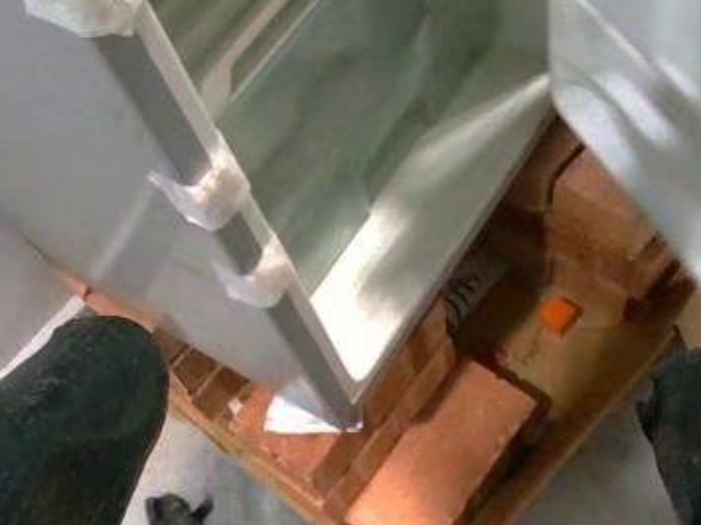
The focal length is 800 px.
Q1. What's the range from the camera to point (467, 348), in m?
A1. 0.846 m

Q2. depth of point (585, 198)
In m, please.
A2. 0.724 m

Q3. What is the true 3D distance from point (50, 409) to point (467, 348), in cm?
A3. 79.1 cm

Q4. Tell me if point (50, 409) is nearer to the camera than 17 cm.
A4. yes

